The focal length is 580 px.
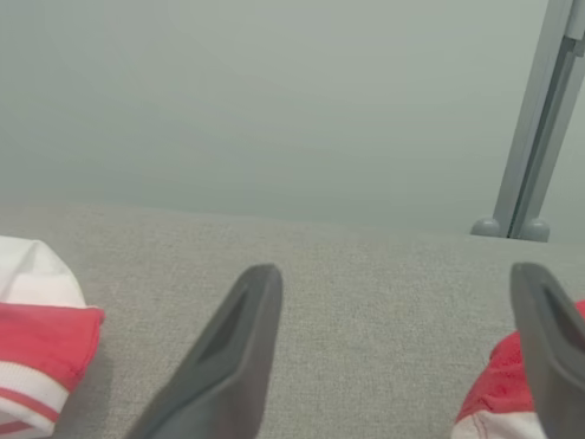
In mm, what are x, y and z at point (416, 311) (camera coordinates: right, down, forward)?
(72, 54, 329)

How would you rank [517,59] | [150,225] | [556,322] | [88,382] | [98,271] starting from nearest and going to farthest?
[556,322] → [88,382] → [98,271] → [150,225] → [517,59]

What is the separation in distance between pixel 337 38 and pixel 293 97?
8.4 cm

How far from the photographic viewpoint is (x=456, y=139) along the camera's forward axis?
701mm

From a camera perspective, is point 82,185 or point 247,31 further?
point 82,185

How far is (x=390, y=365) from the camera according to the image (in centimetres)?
28.6

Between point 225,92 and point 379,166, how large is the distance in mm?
200

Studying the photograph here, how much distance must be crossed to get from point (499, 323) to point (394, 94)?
1.363 feet

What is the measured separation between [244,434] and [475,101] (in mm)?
659

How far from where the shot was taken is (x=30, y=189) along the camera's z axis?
0.748 m

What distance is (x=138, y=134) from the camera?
715 millimetres

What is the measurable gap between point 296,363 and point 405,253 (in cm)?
15.1

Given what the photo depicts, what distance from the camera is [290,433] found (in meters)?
0.246

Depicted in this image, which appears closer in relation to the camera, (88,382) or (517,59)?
(88,382)

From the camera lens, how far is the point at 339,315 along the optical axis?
323 mm

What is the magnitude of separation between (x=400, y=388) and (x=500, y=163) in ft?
1.695

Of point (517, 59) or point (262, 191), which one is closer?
point (517, 59)

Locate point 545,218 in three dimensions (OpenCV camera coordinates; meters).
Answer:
(0.348, -0.003, 0.756)

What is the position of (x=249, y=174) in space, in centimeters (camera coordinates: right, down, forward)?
(-4.8, -5.4, 73.2)

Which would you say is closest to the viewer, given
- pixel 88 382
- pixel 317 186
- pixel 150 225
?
pixel 88 382

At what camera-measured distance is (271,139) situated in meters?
0.711

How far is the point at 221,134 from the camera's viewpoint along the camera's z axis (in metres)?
0.711

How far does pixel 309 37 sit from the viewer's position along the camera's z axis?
2.152 ft
